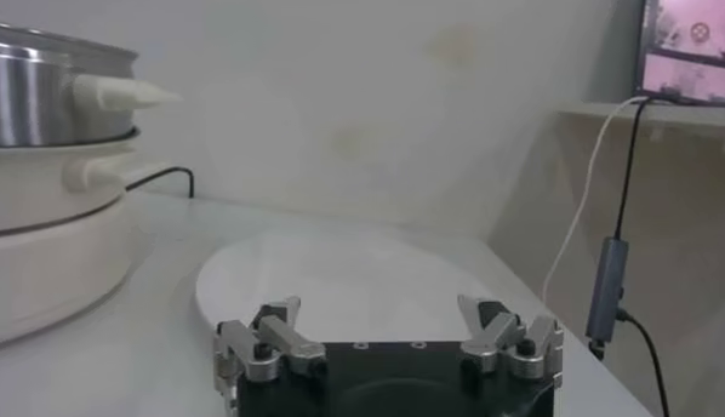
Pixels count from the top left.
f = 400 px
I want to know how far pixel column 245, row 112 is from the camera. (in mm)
About 648 millimeters.
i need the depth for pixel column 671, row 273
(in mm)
The depth is 733 millimeters.
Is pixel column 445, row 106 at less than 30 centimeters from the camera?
no
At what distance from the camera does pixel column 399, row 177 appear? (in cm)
It's about 69.6 centimeters away.
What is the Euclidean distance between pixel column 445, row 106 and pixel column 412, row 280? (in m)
~0.321 meters
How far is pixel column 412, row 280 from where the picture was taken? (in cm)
Maybe 48.8 centimeters.
